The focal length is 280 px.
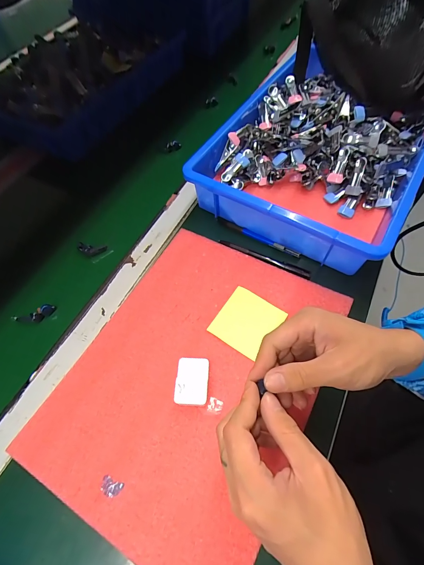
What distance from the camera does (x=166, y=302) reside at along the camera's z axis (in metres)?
0.379

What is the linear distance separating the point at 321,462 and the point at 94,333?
29.8 centimetres

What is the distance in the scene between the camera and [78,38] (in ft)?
1.815

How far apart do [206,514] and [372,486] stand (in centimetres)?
21.2

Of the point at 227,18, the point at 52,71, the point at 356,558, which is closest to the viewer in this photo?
the point at 356,558

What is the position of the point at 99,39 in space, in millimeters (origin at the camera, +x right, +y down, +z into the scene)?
(-231, -497, 574)

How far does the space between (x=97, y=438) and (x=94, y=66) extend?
2.033 feet

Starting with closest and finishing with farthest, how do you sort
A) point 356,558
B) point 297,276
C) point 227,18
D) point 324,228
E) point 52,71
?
1. point 356,558
2. point 324,228
3. point 297,276
4. point 52,71
5. point 227,18

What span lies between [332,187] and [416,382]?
299 mm

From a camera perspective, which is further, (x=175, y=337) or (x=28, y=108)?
(x=28, y=108)

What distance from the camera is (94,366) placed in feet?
1.113

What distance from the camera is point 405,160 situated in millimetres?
433

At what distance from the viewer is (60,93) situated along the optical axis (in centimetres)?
50.6

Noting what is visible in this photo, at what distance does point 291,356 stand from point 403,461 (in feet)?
0.755

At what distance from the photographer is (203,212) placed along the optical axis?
463 mm

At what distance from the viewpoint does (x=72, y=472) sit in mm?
289

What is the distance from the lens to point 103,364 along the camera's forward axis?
13.37 inches

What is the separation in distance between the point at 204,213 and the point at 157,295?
165mm

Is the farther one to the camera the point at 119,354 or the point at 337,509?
the point at 119,354

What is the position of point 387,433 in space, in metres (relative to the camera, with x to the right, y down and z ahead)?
(0.236, 0.203, 0.377)

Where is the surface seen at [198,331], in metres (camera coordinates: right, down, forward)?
(-0.017, 0.062, 0.357)

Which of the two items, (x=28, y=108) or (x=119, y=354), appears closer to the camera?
(x=119, y=354)

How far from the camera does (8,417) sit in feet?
1.073
